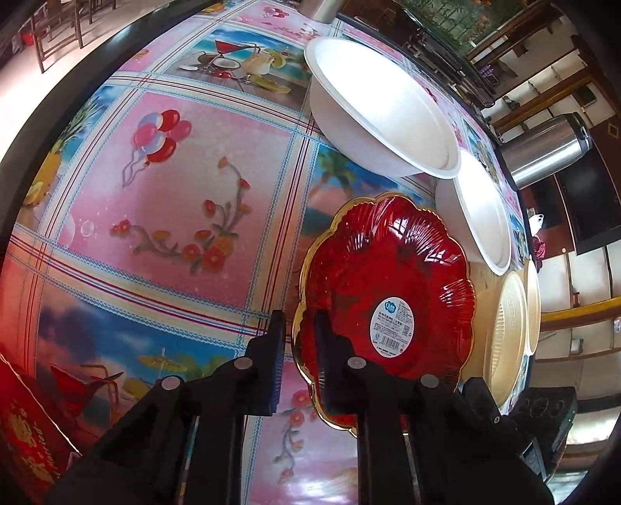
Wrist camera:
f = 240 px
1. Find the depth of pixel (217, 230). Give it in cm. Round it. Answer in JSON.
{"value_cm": 13}
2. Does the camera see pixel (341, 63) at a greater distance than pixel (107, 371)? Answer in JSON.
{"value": true}
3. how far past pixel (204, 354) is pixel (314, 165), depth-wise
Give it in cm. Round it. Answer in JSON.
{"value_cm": 5}
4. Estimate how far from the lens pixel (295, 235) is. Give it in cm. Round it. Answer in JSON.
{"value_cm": 14}
